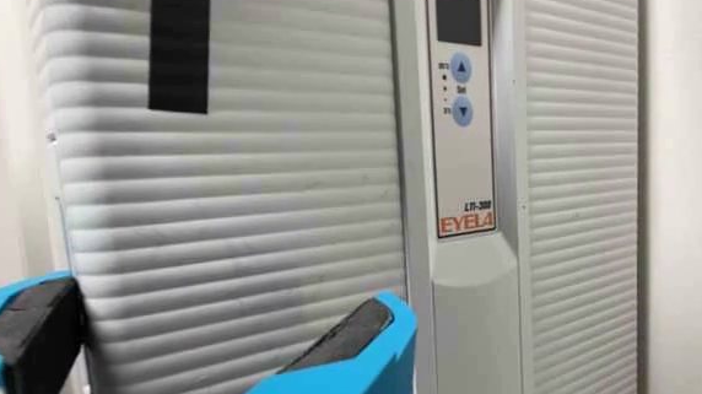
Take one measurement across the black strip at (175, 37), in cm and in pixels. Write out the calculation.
Actual size ≈ 1.4 cm
Endpoints: (149, 37), (208, 38)
Apparent size = sqrt((208 - 149)^2 + (38 - 37)^2) = 59 px
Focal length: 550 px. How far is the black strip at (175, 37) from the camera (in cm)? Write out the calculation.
Distance = focal length * actual size / apparent size = 550 * 1.4 / 59 = 13.1 cm
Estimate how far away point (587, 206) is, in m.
0.228
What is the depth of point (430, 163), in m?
0.187
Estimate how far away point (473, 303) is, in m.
0.199
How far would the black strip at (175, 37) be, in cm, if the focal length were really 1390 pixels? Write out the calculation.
Distance = focal length * actual size / apparent size = 1390 * 1.4 / 59 = 33.0 cm
